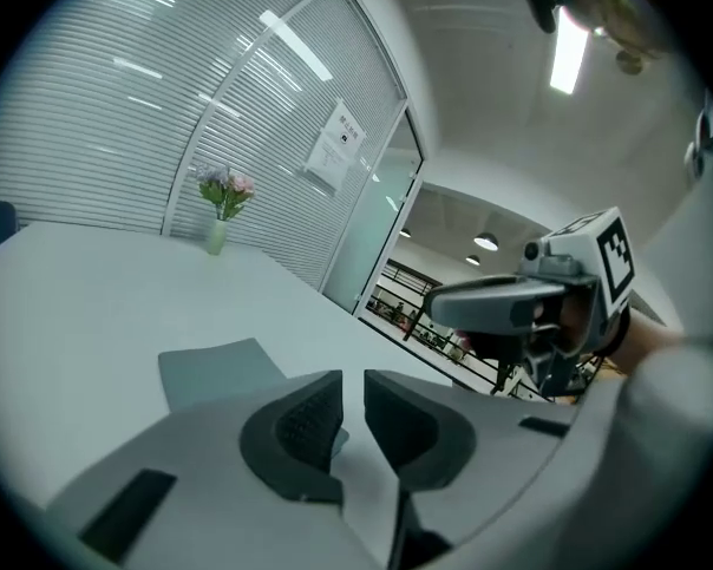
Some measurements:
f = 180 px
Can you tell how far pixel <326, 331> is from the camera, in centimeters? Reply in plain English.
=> Pixel <326, 331> has a depth from the camera of 43.2 centimeters.
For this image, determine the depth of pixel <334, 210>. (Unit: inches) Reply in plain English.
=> The camera is separated from pixel <334, 210> by 46.0 inches.
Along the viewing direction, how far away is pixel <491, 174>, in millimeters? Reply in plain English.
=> The camera is separated from pixel <491, 174> by 1651 millimeters.
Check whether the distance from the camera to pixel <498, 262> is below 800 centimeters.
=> yep
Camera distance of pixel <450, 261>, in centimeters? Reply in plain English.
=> Pixel <450, 261> lies at roughly 498.8 centimeters from the camera.
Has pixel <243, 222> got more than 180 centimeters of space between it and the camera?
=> nope
